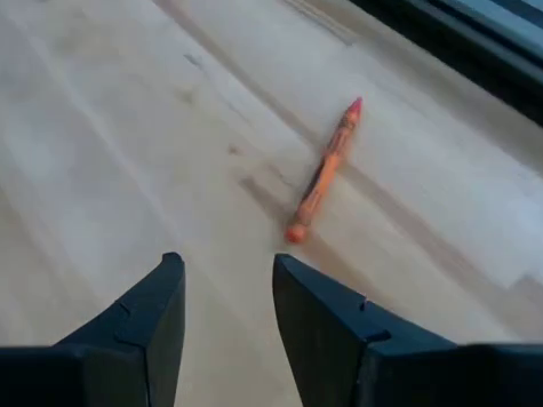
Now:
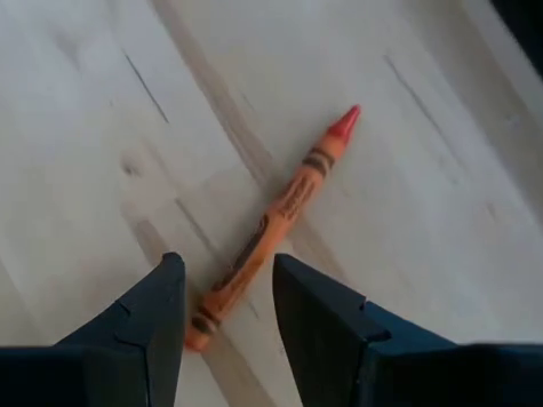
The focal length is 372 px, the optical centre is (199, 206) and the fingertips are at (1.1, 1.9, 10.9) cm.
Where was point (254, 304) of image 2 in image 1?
[332, 211]
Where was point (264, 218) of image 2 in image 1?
[322, 158]
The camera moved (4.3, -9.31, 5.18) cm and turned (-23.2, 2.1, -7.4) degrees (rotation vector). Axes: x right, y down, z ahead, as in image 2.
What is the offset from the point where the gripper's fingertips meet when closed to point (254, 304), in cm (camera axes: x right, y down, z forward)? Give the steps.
Match in image 1: (332, 211)
Lens distortion: small
With the camera's turn undone = (332, 211) rotated by (23.2, -2.1, 7.4) degrees = (334, 72)
Shift in y = 72 - 304 = -232 px
Pixels from centre = 72 - 206 = -134 px
Depth = (focal length × move down - pixels from centre × move ahead) / shift = (372 × (-9.31) - (-134) × 5.18) / (-232) = (-3463.32 - (-694.12)) / (-232) = -2769.2 / (-232) = 11.9 cm
Right of the camera = (x - centre x) × depth / focal length = (254 - 199) × 11.9 / 372 = 1.8 cm
Down from the camera = (y - centre y) × depth / focal length = (304 - 206) × 11.9 / 372 = 3.1 cm
From the fingertips = (right, down, depth) - fingertips = (1.8, 3.1, 11.9) - (1.1, 1.9, 10.9) = (0.7, 1.2, 1.0) cm
Between the fingers? maybe
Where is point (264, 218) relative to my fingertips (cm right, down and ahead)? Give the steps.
Match in image 1: (322, 158)
Lens distortion: small
With the camera's turn undone = (322, 158) rotated by (23.2, -2.1, 7.4) degrees = (339, 8)
Shift in y = 8 - 218 = -210 px
Pixels from centre = 8 - 206 = -198 px
Depth = (focal length × move down - pixels from centre × move ahead) / shift = (372 × (-9.31) - (-198) × 5.18) / (-210) = (-3463.32 - (-1025.64)) / (-210) = -2437.68 / (-210) = 11.6 cm
Right of the camera = (x - centre x) × depth / focal length = (264 - 199) × 11.6 / 372 = 2.0 cm
Down from the camera = (y - centre y) × depth / focal length = (218 - 206) × 11.6 / 372 = 0.4 cm
From the fingertips = (right, down, depth) - fingertips = (2.0, 0.4, 11.6) - (1.1, 1.9, 10.9) = (0.9, -1.5, 0.7) cm
Between the fingers? maybe
